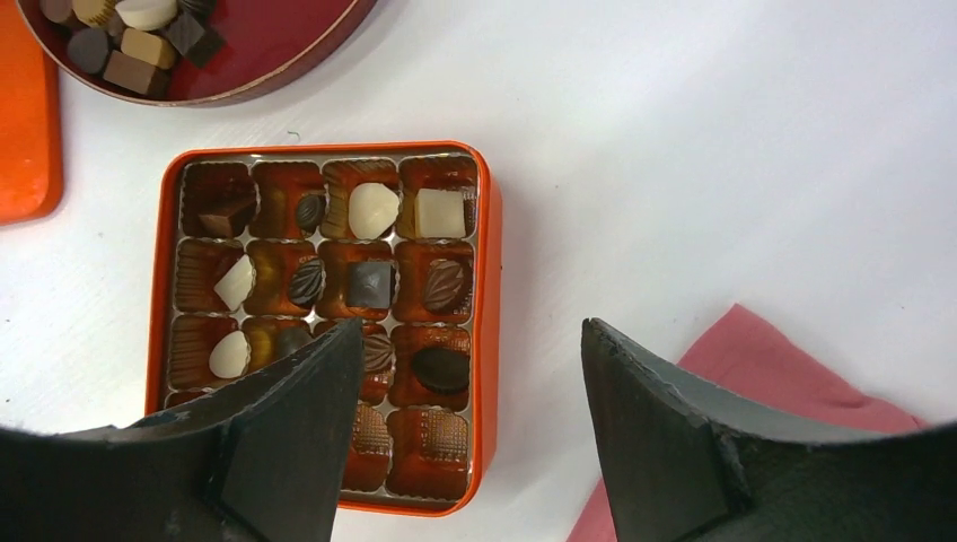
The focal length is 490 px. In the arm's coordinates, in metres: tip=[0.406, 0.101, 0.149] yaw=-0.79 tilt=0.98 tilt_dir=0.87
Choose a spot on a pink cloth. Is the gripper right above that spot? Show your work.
Pink cloth: pixel (743, 355)
Spot straight below the gripper: (507, 322)
Gap right in the picture ≈ 0.127 m
Gap up in the picture ≈ -0.017 m
Picture right, in the arm's axes = (cos(yaw), sin(yaw)) = (cos(-0.79), sin(-0.79)) = (0.704, -0.710)
Picture up, in the arm's axes = (-sin(yaw), cos(yaw)) = (0.710, 0.704)
Move = gap right × picture right + gap up × picture up = 0.127 × (0.704, -0.710) + (-0.017) × (0.710, 0.704) = (0.077, -0.102) m
Target = tip + move = (0.406, 0.101) + (0.077, -0.102) = (0.483, -0.001) m
Distance to move = √(0.077² + (-0.102)²) = 0.128 m
Lined up (within 0.02 m)? 0.128 ≥ 0.02, so no
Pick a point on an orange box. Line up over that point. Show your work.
Orange box: pixel (423, 431)
Spot straight below the gripper: (507, 322)
Gap right in the picture ≈ -0.046 m
Gap up in the picture ≈ -0.061 m
Picture right, in the arm's axes = (cos(yaw), sin(yaw)) = (cos(-0.79), sin(-0.79)) = (0.704, -0.710)
Picture up, in the arm's axes = (-sin(yaw), cos(yaw)) = (0.710, 0.704)
Move = gap right × picture right + gap up × picture up = -0.046 × (0.704, -0.710) + (-0.061) × (0.710, 0.704) = (-0.076, -0.010) m
Target = tip + move = (0.406, 0.101) + (-0.076, -0.010) = (0.330, 0.091) m
Distance to move = √((-0.076)² + (-0.010)²) = 0.077 m
Lined up already (within 0.02 m)? 0.077 ≥ 0.02, so no
